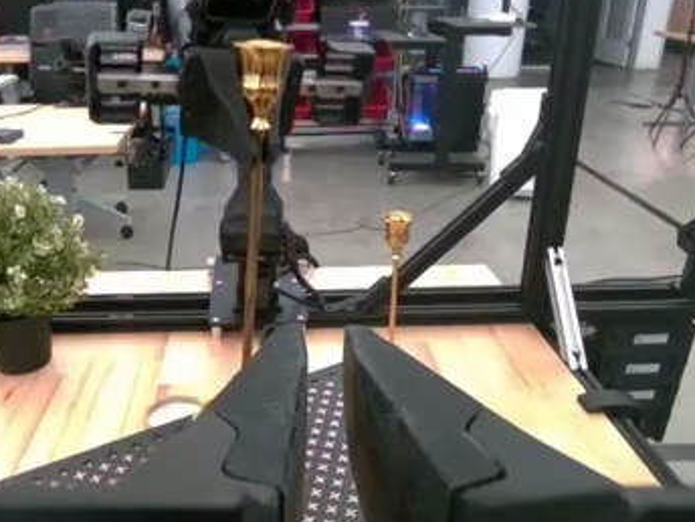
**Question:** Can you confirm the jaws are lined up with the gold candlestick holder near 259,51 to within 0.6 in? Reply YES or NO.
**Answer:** NO.

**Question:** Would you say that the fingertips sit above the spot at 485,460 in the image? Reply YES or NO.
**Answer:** YES.

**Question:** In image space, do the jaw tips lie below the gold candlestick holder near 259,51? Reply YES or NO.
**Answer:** YES.

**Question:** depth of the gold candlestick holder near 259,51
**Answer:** About 13.3 in.

